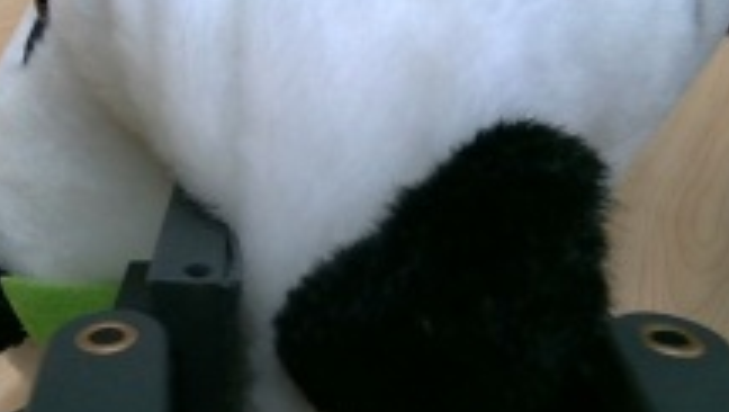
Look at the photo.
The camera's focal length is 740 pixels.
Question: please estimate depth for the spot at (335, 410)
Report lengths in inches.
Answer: That's 3.2 in.

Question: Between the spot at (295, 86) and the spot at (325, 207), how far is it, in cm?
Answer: Around 1.4 cm.

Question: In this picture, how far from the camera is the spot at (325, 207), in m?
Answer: About 0.081 m.

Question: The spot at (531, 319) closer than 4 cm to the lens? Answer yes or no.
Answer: No.

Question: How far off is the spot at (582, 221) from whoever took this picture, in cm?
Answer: The depth is 7.6 cm.

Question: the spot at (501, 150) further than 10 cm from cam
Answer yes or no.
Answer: No.

